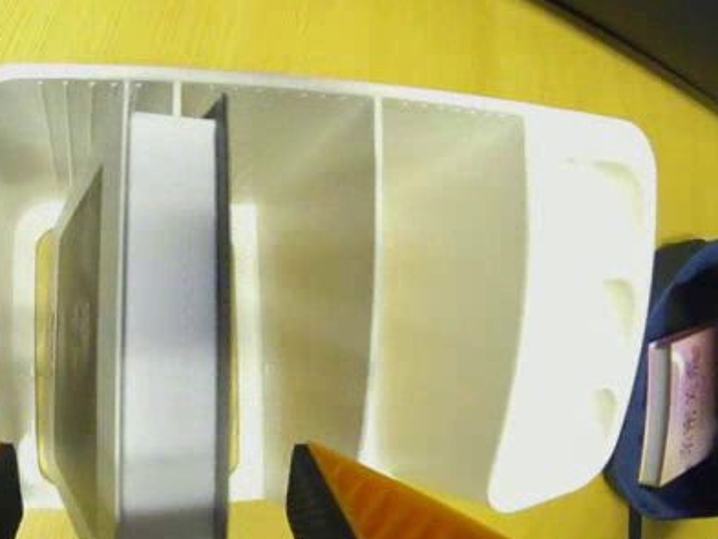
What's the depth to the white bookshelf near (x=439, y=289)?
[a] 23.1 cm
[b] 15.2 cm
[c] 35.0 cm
[c]
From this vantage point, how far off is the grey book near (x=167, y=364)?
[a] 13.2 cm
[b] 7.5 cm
[a]
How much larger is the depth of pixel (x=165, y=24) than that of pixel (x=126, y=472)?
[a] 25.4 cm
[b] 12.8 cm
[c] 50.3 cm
[a]
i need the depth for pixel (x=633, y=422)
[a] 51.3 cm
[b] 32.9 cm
[a]
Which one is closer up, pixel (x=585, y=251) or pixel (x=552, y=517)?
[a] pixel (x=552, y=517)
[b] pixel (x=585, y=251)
[b]
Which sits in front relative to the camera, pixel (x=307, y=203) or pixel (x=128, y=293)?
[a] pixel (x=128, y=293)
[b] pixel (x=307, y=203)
[a]
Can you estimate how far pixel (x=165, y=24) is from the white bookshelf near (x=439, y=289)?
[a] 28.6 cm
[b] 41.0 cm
[a]
